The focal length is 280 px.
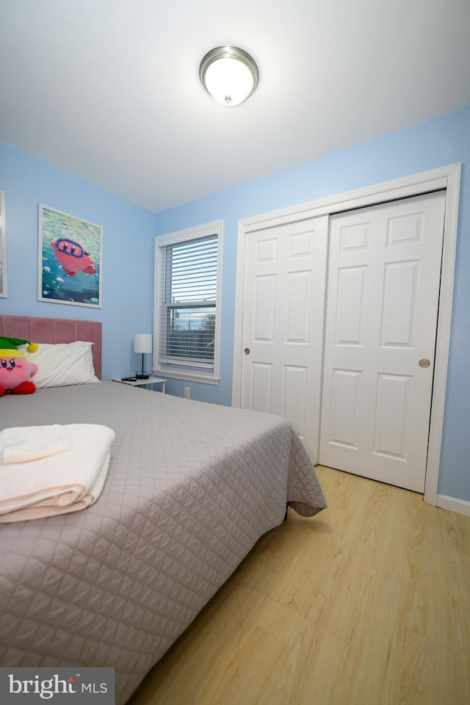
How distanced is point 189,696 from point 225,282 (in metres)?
2.69

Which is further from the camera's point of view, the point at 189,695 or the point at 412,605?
the point at 412,605

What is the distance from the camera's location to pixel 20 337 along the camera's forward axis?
2.35 meters

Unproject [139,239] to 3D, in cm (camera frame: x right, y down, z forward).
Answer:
(-114, -136, 331)

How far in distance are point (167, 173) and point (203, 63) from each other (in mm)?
1183

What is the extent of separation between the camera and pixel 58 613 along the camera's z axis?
1.88ft

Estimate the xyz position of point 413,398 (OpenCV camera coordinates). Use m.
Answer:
(1.28, 0.33, 1.99)

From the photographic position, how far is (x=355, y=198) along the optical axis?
6.98 ft

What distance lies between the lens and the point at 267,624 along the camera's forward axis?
1053mm

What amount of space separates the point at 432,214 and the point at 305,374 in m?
1.46

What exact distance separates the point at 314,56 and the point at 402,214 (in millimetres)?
1110

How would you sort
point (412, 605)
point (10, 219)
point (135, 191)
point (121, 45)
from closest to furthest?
1. point (412, 605)
2. point (121, 45)
3. point (10, 219)
4. point (135, 191)

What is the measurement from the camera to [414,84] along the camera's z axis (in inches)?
63.2

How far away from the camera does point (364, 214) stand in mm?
2160

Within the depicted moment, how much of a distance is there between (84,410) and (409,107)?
2731 mm

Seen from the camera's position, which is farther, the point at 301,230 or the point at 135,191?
the point at 135,191

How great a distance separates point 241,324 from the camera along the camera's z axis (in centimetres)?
279

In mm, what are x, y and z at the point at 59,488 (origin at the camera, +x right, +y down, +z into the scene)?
(-428, 331, 673)

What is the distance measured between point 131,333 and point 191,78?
240 centimetres

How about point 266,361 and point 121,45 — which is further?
point 266,361

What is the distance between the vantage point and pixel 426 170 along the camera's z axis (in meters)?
1.86

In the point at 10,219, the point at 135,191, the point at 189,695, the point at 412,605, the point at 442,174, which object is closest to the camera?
the point at 189,695

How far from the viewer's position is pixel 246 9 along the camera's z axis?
4.20ft
